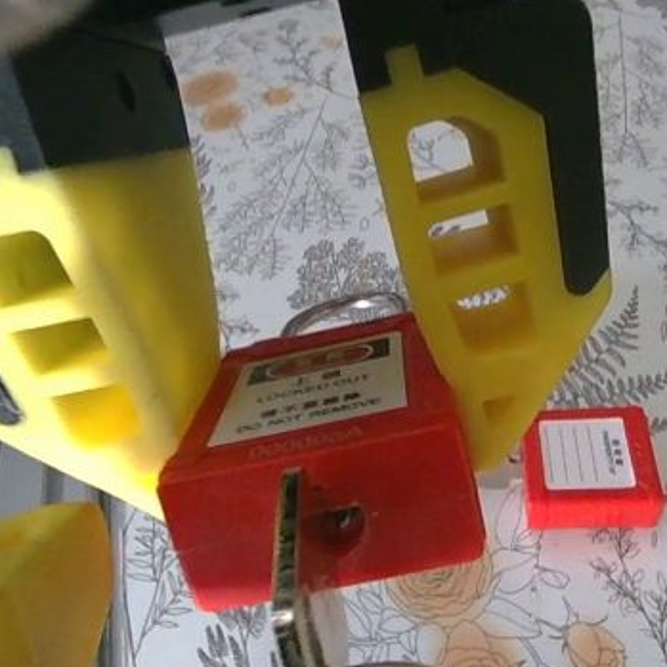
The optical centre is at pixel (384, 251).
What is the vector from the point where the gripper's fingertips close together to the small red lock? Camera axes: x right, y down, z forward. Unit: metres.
(0.069, 0.039, 0.164)
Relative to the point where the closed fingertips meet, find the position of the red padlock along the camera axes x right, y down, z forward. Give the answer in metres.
(-0.010, -0.010, -0.004)
